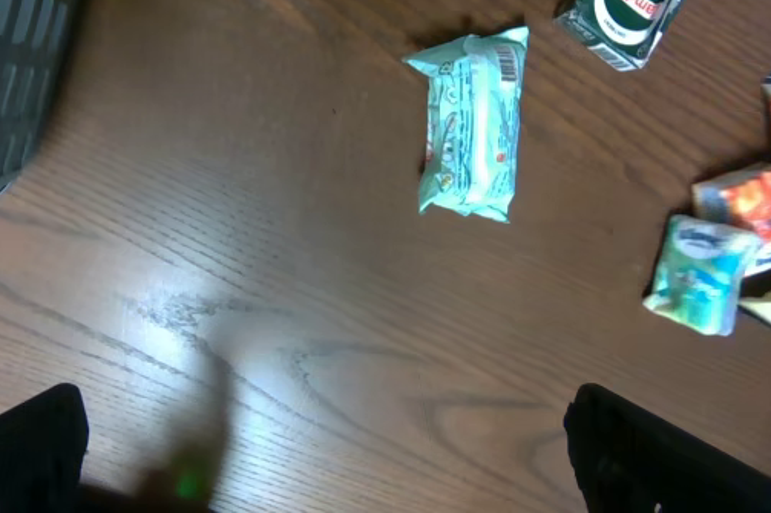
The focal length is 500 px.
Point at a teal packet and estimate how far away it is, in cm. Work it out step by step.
Location: (474, 66)
Opposite edges: (452, 209), (467, 35)
Size in pixels = √((467 − 452)² + (209 − 35)²) = 175 px
Real size ≈ 10.8 cm
Distance from the camera = focal length × real size / size in pixels = 500 × 10.8 / 175 = 30.9 cm
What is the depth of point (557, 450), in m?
0.408
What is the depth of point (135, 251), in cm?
34.5
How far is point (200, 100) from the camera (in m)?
0.326
